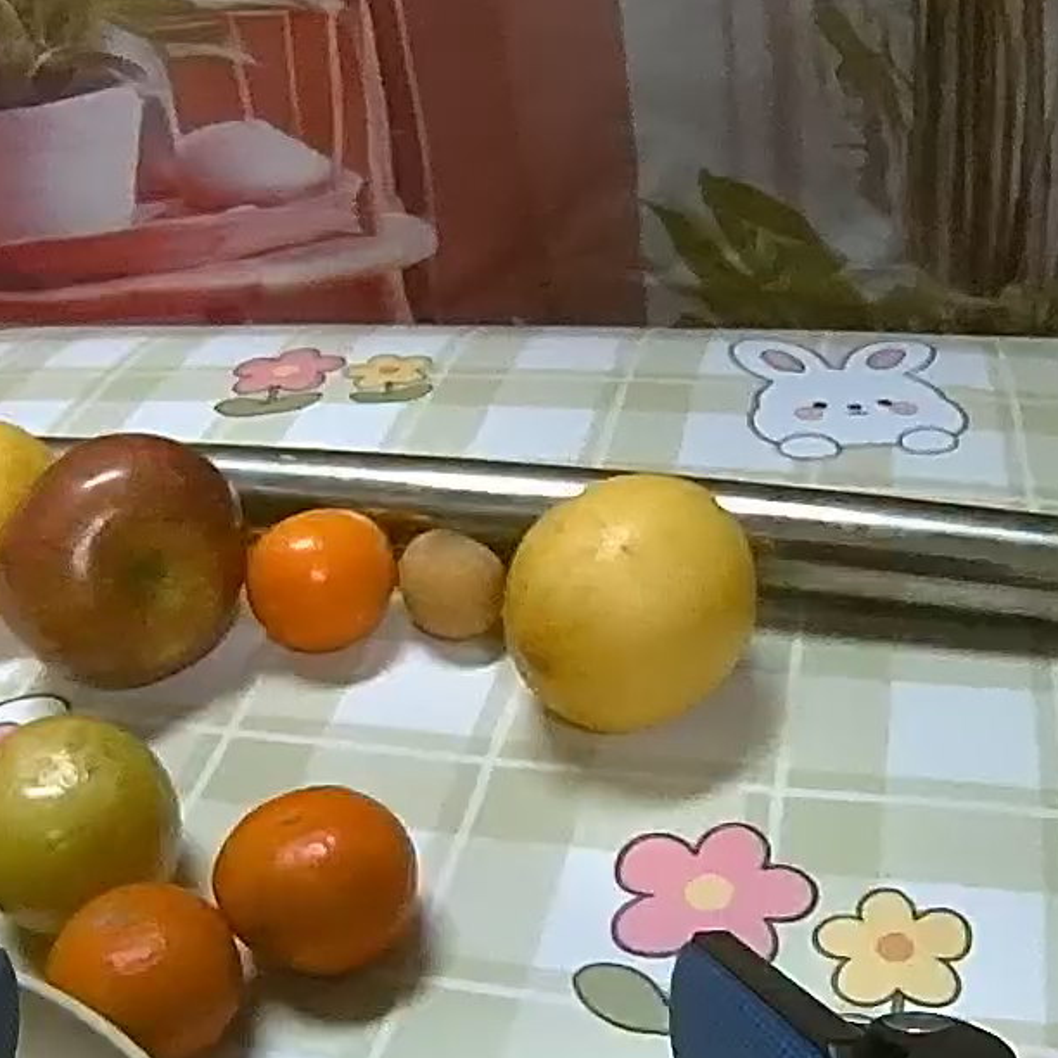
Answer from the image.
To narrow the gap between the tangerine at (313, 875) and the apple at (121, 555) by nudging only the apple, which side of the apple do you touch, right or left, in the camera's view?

Left.

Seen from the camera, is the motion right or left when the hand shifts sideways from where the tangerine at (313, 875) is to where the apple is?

Left.

